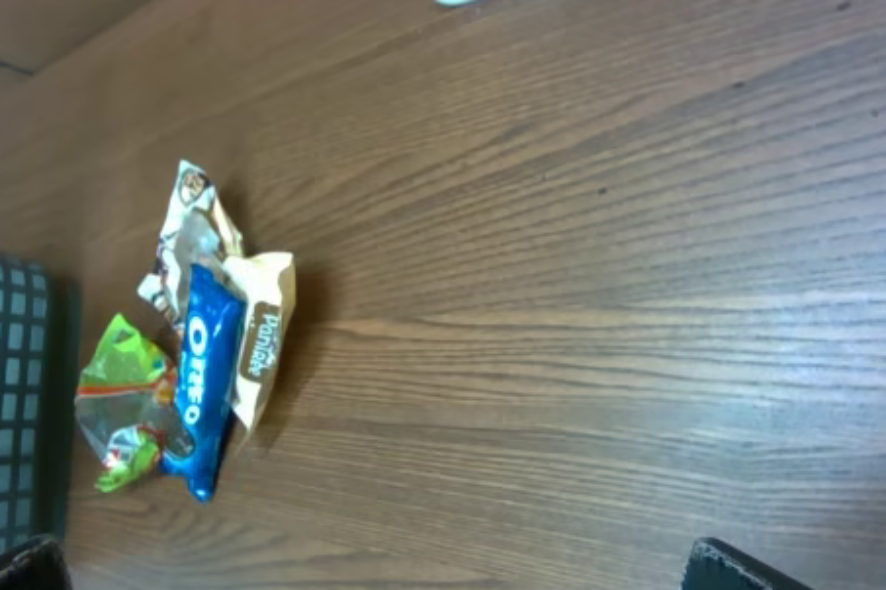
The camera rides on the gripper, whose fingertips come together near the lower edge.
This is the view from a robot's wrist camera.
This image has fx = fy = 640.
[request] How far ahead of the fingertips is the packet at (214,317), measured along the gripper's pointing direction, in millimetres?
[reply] 365 mm
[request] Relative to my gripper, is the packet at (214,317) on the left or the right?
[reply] Left
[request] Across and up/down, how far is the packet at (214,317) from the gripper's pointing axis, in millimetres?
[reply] 120 mm to the left / 109 mm down
